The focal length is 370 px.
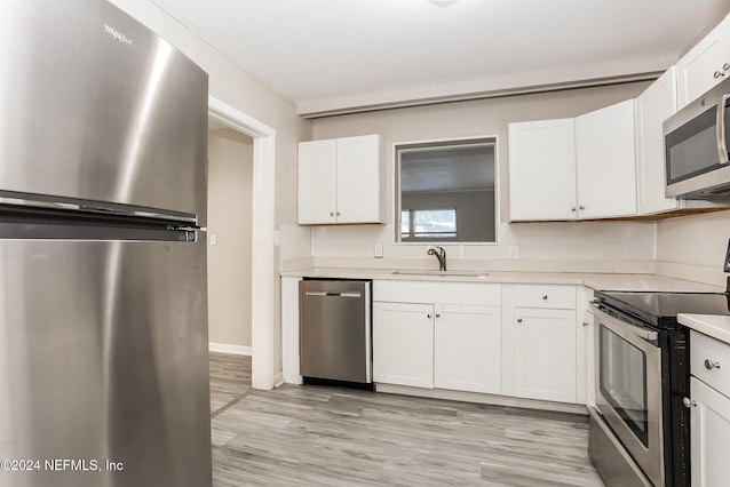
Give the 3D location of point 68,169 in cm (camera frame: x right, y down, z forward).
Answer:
(-65, -16, 81)

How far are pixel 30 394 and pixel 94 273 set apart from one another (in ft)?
0.88

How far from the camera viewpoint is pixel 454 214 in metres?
3.38

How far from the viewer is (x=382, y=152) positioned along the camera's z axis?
3413 millimetres

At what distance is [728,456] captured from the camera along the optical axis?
106cm

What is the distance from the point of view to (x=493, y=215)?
3.26 metres

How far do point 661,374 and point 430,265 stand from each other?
212cm

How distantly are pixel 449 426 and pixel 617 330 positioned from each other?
1.18 metres

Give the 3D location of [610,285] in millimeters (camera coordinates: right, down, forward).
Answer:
(1402, 238, 2126)

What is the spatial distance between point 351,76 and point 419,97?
615 millimetres

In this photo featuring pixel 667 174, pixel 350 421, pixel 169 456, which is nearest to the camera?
pixel 169 456

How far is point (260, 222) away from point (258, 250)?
23cm

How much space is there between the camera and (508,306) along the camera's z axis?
2589mm

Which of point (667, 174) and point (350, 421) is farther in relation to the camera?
point (350, 421)

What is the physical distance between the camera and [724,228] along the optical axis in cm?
201

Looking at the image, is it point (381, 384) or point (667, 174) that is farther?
point (381, 384)

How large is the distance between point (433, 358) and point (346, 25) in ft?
7.54

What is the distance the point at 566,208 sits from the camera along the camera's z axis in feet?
9.09

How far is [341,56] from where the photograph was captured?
2609mm

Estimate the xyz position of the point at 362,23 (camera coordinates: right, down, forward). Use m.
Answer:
(-0.02, -1.31, 2.21)

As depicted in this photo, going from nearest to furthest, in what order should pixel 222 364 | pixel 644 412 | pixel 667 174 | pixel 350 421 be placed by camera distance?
1. pixel 644 412
2. pixel 667 174
3. pixel 350 421
4. pixel 222 364

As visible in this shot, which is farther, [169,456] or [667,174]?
[667,174]

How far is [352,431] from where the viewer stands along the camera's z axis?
2.28 metres
